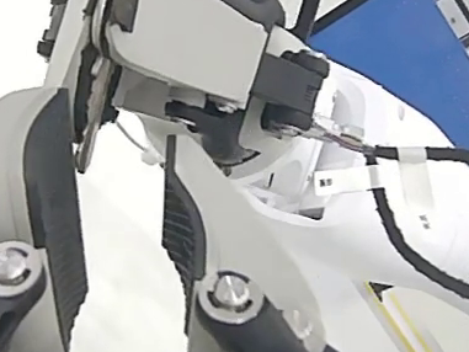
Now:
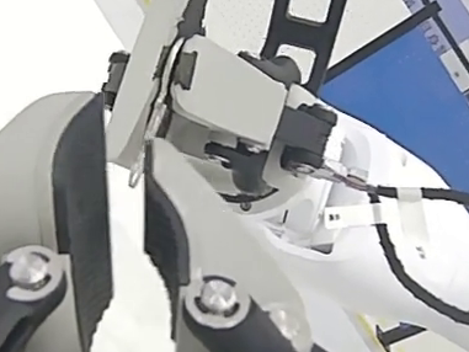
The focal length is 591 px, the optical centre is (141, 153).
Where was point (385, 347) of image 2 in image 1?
[377, 294]
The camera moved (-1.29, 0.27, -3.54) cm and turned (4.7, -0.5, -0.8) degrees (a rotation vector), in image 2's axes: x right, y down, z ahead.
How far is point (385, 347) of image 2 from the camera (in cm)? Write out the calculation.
Match in image 1: (377, 294)
Lens distortion: small
With the camera's turn undone = (377, 294) rotated by (-4.7, 0.5, 0.8) degrees = (386, 350)
Disparity in y = 350 − 347 = 3 px, too small to triangulate
Depth by eye ≈ 332.3 cm
